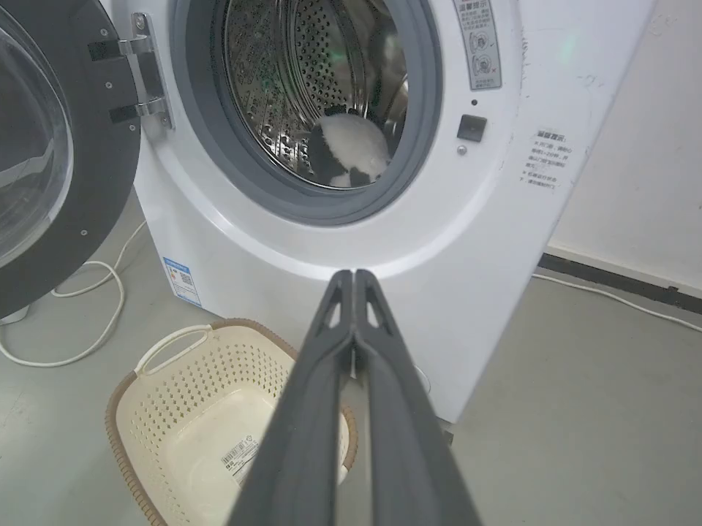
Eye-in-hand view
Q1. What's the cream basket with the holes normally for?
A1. It's normally used to hold or carry laundry.

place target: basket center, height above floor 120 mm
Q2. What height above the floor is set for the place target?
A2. The place target is set at 120 mm above the floor.

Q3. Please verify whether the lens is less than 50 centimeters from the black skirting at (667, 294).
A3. No.

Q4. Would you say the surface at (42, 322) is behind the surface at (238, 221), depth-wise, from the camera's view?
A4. Yes.

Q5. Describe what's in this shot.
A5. A gripper points toward an open white front-loading washing machine with a black and white item in the drum, and a cream basket sits on the grey floor in front of it.

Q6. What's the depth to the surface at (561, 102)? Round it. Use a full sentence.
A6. The surface at (561, 102) appears at a camera distance of 27 centimeters.

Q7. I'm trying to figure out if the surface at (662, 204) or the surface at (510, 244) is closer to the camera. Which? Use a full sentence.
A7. Between the surface at (662, 204) and the surface at (510, 244), the one that comes first in depth is the surface at (510, 244).

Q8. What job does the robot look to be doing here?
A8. Apparently unloading or loading laundry

